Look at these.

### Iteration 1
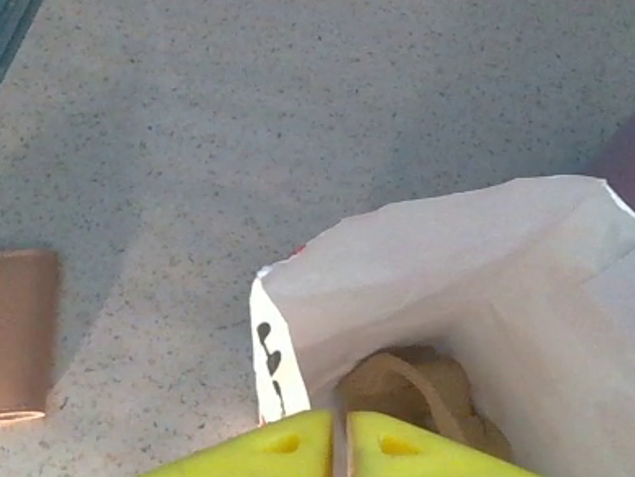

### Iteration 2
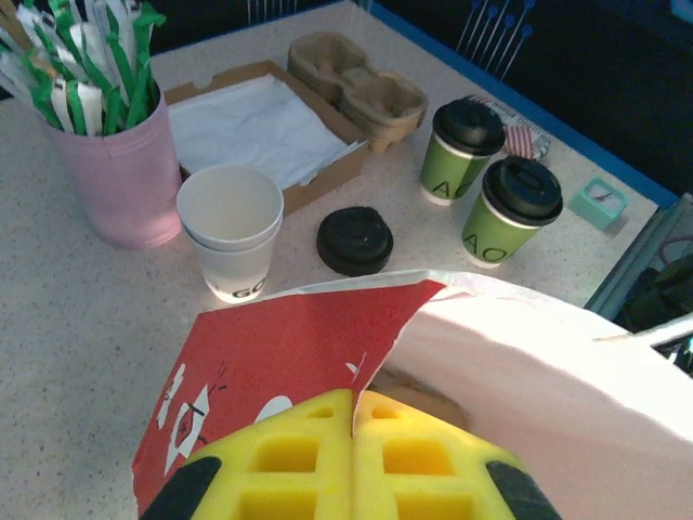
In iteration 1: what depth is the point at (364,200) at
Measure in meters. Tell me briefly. The point at (364,200) sits 0.477 m from the camera.
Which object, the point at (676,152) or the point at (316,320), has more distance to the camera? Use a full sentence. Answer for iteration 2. Of the point at (676,152) and the point at (316,320), the one with the larger depth is the point at (676,152).

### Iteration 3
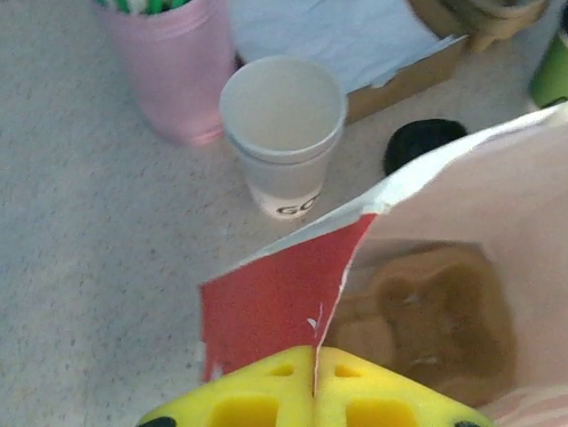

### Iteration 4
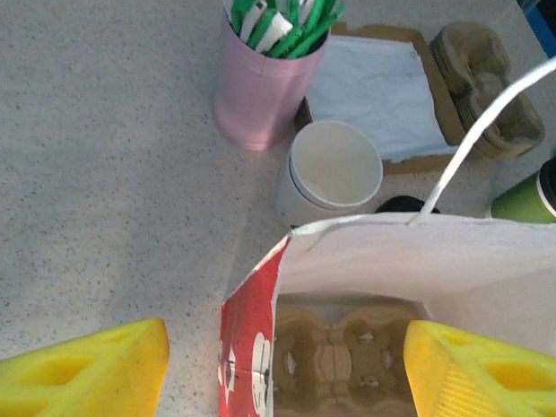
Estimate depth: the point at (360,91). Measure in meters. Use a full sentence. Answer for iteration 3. Judging by eye, the point at (360,91) is 0.410 m from the camera.
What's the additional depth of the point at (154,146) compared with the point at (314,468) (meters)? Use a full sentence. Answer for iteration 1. The front-to-back separation from the point at (314,468) back to the point at (154,146) is 0.408 m.
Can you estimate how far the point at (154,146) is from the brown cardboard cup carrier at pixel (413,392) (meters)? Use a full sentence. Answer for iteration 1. The brown cardboard cup carrier at pixel (413,392) and the point at (154,146) sit about 0.270 m from each other.
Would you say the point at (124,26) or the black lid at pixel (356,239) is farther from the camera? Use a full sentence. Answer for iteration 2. For the point at (124,26) versus the black lid at pixel (356,239), the deeper object is the black lid at pixel (356,239).
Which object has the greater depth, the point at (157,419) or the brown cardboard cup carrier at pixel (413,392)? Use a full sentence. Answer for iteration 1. Ranking the point at (157,419) and the brown cardboard cup carrier at pixel (413,392) by depth, the farther comes out as the point at (157,419).
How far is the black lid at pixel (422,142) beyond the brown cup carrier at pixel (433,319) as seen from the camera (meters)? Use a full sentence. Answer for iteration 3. Along the optical axis, the black lid at pixel (422,142) is offset behind the brown cup carrier at pixel (433,319) by 0.074 m.
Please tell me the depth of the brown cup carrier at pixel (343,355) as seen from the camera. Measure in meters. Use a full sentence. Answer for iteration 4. The photo places the brown cup carrier at pixel (343,355) at a depth of 0.344 m.
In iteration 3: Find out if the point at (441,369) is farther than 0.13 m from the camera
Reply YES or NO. YES
